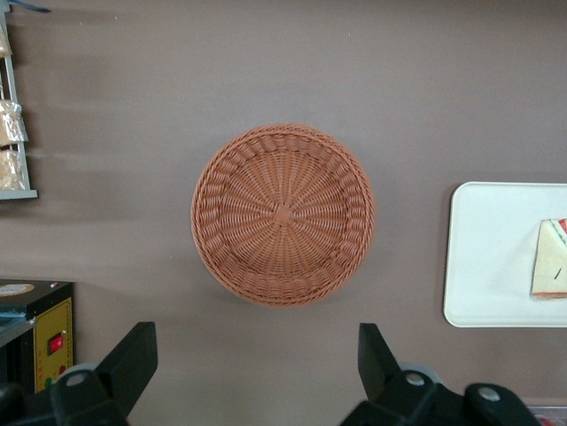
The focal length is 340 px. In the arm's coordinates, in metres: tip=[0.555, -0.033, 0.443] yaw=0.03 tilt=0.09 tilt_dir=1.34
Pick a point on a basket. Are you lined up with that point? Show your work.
Basket: pixel (282, 208)
Going straight down, the gripper lands at: (271, 228)
Gap right in the image ≈ 0.018 m
Gap up in the image ≈ 0.035 m
Image right, in the arm's axes = (cos(yaw), sin(yaw)) = (cos(0.03), sin(0.03)) = (1.000, 0.030)
Image up, in the arm's axes = (-sin(yaw), cos(yaw)) = (-0.030, 1.000)
Move = gap right * image right + gap up * image up = 0.018 * (1.000, 0.030) + 0.035 * (-0.030, 1.000) = (0.017, 0.036) m
Target = tip + move = (0.555, -0.033) + (0.017, 0.036) = (0.572, 0.003) m
Length of the move = sqrt(0.017^2 + 0.036^2) = 0.040 m
Lined up (within 0.02 m)? 0.040 >= 0.02, so no
